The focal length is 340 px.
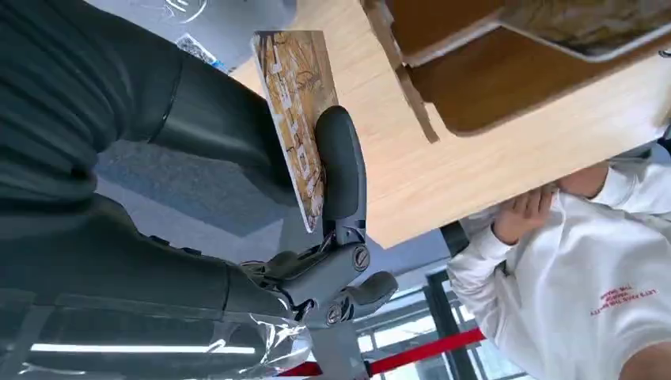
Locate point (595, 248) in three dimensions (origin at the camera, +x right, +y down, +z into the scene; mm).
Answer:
(591, 127, 774)

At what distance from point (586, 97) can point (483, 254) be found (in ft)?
1.79

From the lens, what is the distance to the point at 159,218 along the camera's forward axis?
5.532 feet

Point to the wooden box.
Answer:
(507, 70)

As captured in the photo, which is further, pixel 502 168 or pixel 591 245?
pixel 591 245

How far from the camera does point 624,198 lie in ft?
2.40

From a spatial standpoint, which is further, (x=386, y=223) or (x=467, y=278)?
(x=467, y=278)

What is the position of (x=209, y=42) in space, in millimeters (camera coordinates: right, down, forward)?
(-71, -84, 189)

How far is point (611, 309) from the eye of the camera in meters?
0.74

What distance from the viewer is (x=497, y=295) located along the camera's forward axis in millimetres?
895

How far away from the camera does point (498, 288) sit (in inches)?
35.03

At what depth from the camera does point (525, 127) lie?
15.05 inches

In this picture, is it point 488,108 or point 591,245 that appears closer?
point 488,108

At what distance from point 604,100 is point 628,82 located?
0.95 inches

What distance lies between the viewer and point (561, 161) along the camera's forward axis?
46.7 centimetres

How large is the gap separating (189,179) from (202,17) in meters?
1.41

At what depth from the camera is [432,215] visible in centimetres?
52.6

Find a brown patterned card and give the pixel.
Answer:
[294, 111]

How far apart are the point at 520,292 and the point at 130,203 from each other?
1573 mm
